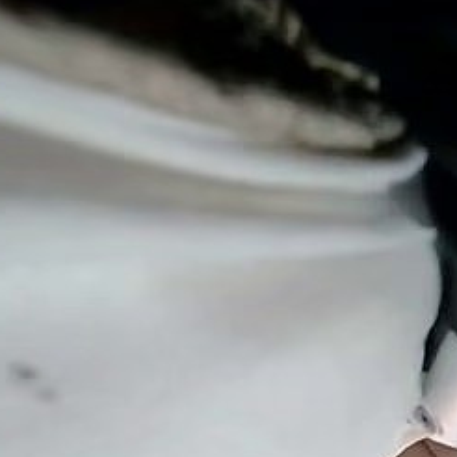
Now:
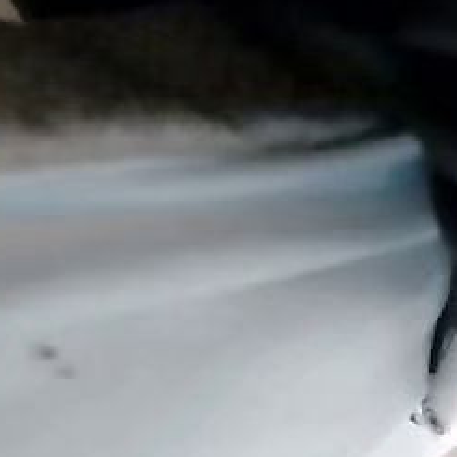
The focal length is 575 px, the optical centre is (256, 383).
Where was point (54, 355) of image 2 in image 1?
moved
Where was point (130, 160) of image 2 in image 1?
moved
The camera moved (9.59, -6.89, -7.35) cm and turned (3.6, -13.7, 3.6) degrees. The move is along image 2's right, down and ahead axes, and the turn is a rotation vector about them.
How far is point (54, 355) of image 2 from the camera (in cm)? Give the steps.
In image 1: it moved, so can't triangulate
Depth ≈ 12.8 cm
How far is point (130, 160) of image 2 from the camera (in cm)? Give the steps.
In image 1: it moved, so can't triangulate
Depth ≈ 10.8 cm
